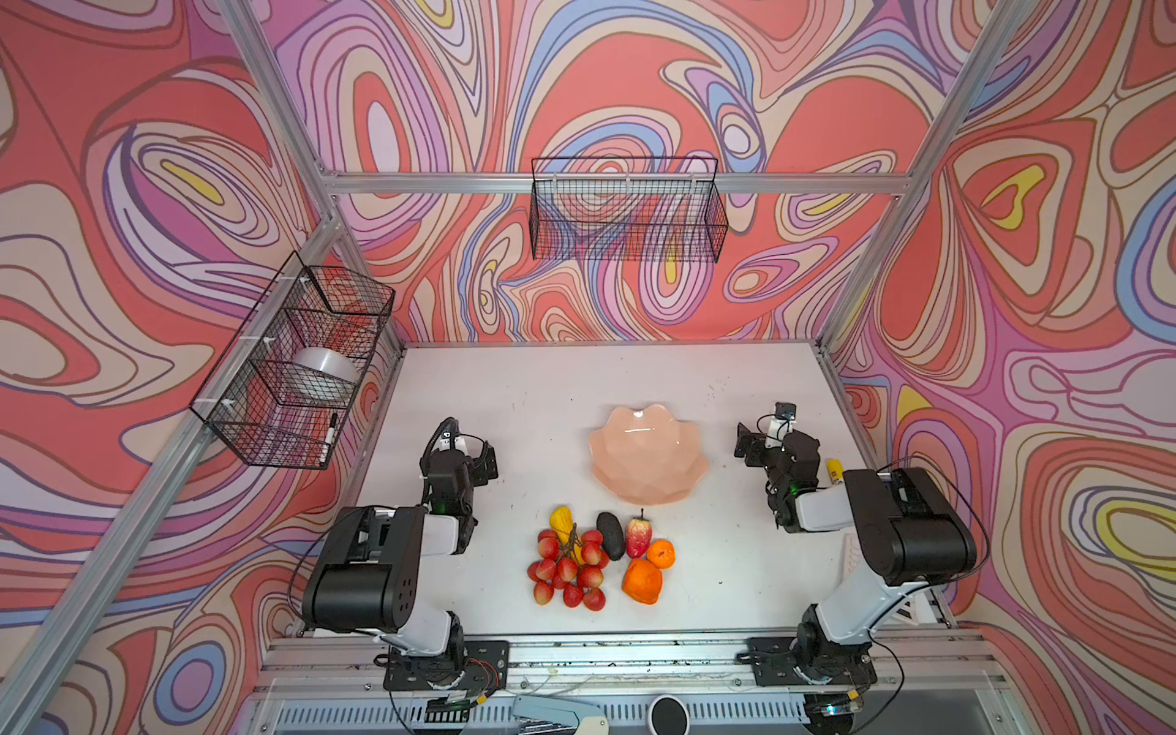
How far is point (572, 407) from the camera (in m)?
1.109
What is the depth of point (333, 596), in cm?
44.6
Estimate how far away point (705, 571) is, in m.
0.859
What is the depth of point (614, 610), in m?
0.808
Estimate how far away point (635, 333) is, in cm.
127.2
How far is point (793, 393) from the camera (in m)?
1.132
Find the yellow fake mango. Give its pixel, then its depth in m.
(561, 519), 0.871 m
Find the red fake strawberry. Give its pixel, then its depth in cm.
(639, 531), 85.0 cm
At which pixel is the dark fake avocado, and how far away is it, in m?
(614, 540), 0.845 m
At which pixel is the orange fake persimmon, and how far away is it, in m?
(642, 577), 0.783 m
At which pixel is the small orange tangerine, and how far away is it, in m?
(661, 552), 0.832 m
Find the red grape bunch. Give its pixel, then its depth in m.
(558, 566), 0.790 m
